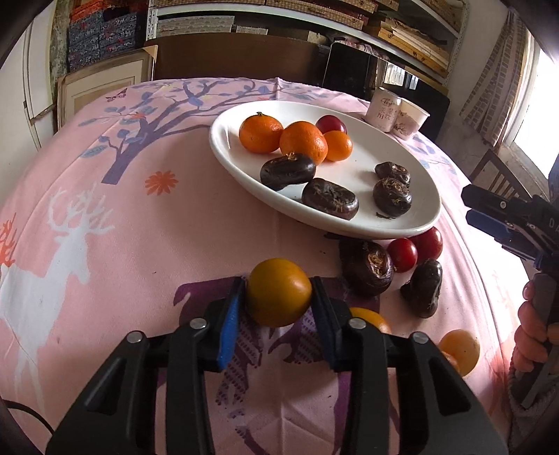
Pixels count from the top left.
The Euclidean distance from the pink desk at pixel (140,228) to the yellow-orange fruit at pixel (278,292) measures 4.6 inches.
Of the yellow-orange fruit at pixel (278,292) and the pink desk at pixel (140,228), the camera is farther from the pink desk.
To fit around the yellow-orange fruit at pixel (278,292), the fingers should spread 1.3 inches.
